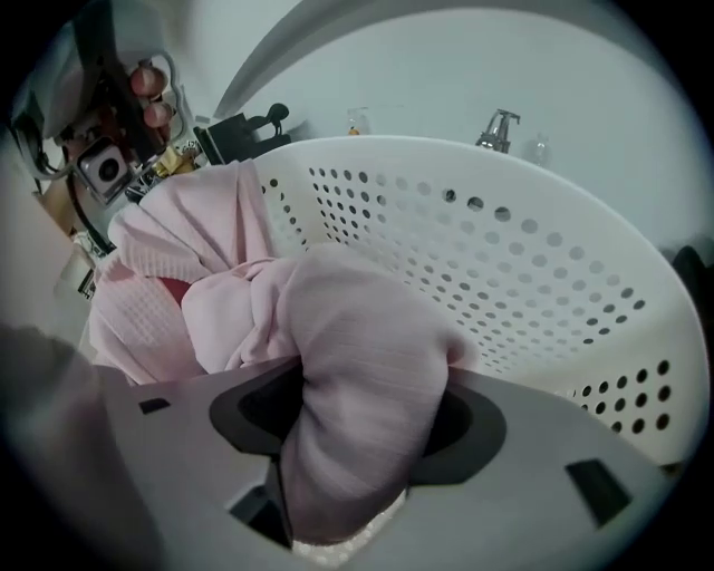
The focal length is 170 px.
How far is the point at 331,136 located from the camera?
764mm

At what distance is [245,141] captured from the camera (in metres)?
1.16

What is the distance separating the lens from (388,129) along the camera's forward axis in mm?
554

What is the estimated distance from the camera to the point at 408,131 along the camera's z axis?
1.660 ft

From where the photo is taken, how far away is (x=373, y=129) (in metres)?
0.60

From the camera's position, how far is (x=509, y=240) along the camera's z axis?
68 mm

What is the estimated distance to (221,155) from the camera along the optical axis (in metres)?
1.09

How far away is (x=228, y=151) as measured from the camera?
1109 millimetres
